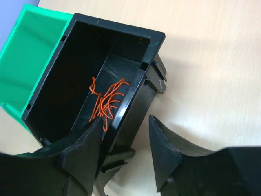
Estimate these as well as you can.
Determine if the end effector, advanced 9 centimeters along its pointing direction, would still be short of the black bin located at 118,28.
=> no
